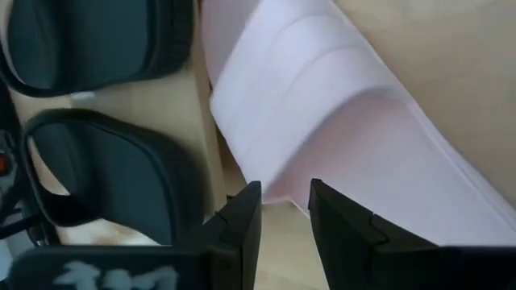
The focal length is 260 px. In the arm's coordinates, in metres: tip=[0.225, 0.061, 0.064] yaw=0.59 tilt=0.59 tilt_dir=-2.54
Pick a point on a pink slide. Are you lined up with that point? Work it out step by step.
Pink slide: pixel (321, 119)
Spot straight below the gripper: (336, 142)
Gap right in the picture: about 0.007 m (as if seen from straight overhead; perspective puts the point's pixel left of the landing spot)
Gap up in the picture: about 0.027 m
Picture right, in the arm's axes = (cos(yaw), sin(yaw)) = (cos(0.59), sin(0.59)) = (0.831, 0.556)
Picture up, in the arm's axes = (-sin(yaw), cos(yaw)) = (-0.556, 0.831)
Move = gap right * picture right + gap up * picture up = 0.007 * (0.831, 0.556) + 0.027 * (-0.556, 0.831) = (-0.009, 0.026) m
New position = tip + move = (0.225, 0.061) + (-0.009, 0.026) = (0.216, 0.087) m
Length of the move = sqrt((-0.009)^2 + 0.026^2) = 0.028 m
Lined up (within 0.02 m)? 0.028 >= 0.02, so no
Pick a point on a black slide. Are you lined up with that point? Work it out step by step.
Black slide: pixel (127, 174)
Spot straight below the gripper: (336, 142)
Gap right in the picture: about -0.129 m
Gap up in the picture: about -0.031 m
Picture right, in the arm's axes = (cos(yaw), sin(yaw)) = (cos(0.59), sin(0.59)) = (0.831, 0.556)
Picture up, in the arm's axes = (-sin(yaw), cos(yaw)) = (-0.556, 0.831)
Move = gap right * picture right + gap up * picture up = -0.129 * (0.831, 0.556) + (-0.031) * (-0.556, 0.831) = (-0.090, -0.097) m
New position = tip + move = (0.225, 0.061) + (-0.090, -0.097) = (0.135, -0.036) m
Length of the move = sqrt((-0.090)^2 + (-0.097)^2) = 0.132 m
Lined up (within 0.02 m)? 0.132 >= 0.02, so no
